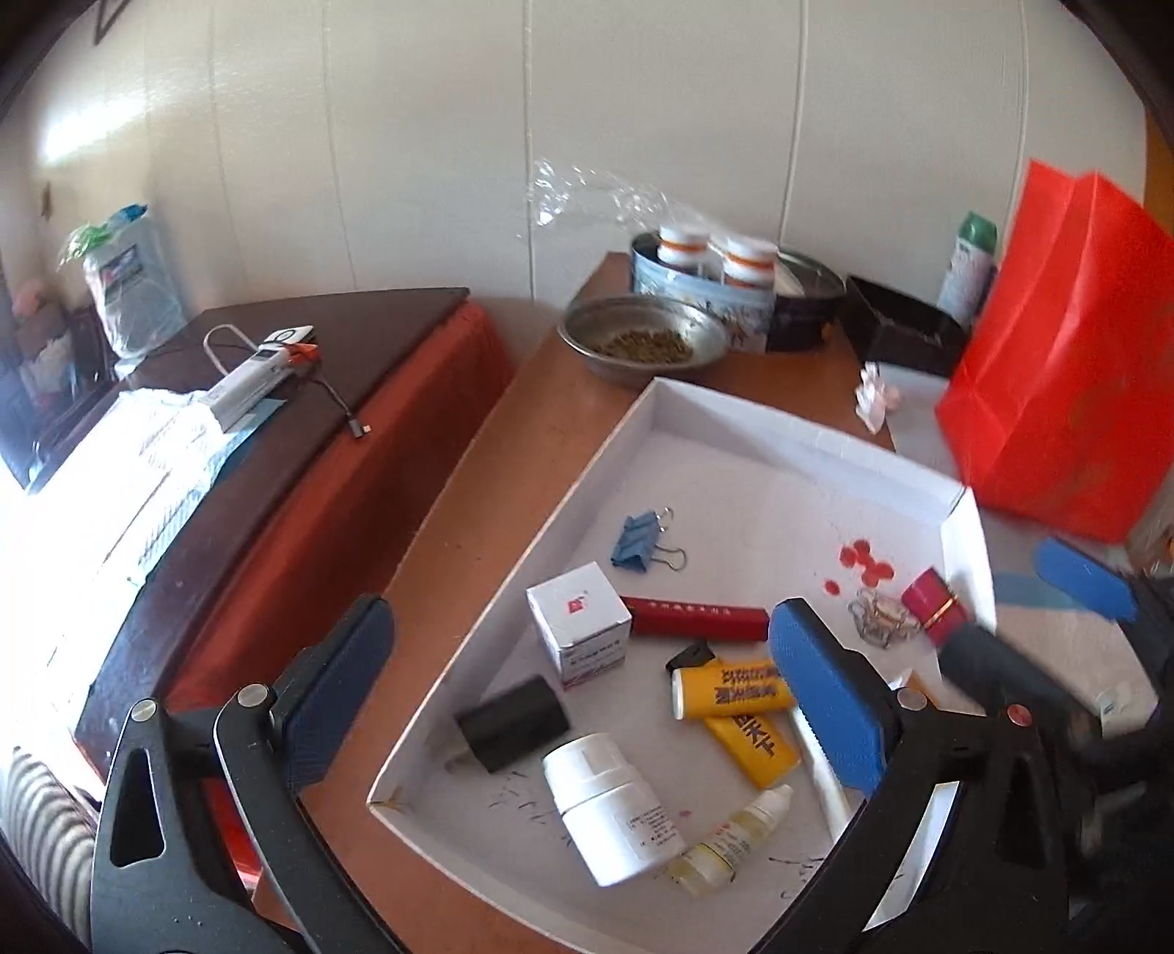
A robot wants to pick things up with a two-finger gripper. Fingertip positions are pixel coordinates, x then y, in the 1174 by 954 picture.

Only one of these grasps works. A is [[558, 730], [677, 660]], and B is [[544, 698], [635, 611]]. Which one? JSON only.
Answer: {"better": "B", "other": "slips"}

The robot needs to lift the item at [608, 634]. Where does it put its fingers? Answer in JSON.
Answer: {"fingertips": [[516, 674], [635, 600]]}

